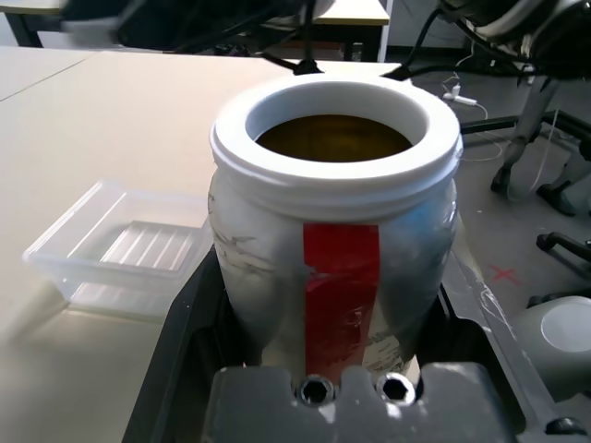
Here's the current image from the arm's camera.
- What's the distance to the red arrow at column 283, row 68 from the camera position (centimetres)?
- Not in frame.
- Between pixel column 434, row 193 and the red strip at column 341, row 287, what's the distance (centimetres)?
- Around 2.7 cm.
